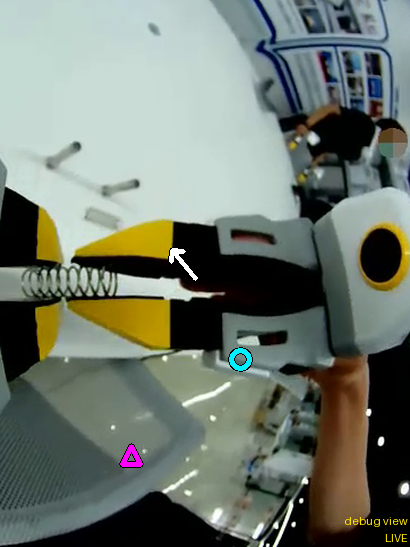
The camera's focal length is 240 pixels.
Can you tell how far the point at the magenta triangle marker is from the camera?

~21 cm

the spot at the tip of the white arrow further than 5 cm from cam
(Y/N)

Y

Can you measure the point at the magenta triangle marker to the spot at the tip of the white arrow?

~25 cm

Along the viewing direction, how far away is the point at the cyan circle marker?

~10 cm

